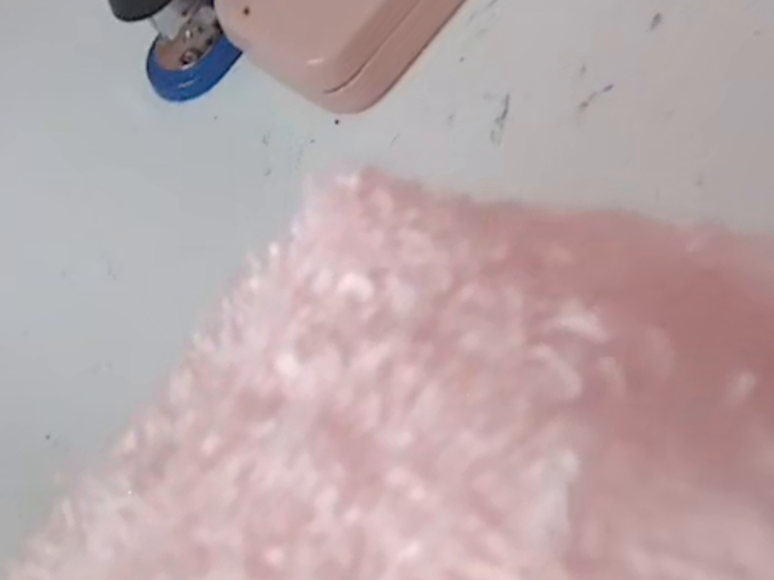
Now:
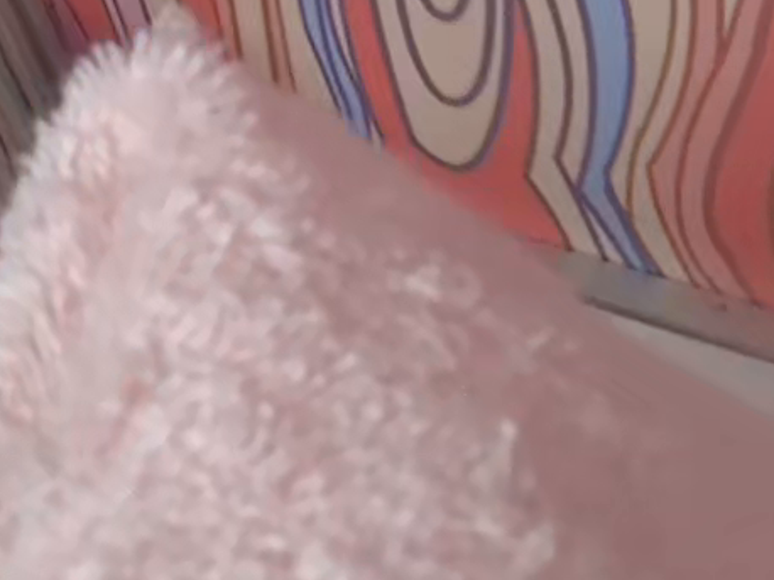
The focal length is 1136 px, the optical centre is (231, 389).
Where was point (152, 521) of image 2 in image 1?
moved
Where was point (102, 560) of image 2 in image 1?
moved
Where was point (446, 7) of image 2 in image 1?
out of view
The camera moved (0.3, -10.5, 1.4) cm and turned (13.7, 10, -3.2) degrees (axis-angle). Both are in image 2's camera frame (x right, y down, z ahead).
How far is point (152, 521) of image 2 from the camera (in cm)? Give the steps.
Match in image 1: it moved, so can't triangulate
Depth ≈ 7.7 cm
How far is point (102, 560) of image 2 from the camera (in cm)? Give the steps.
Match in image 1: it moved, so can't triangulate
Depth ≈ 7.7 cm
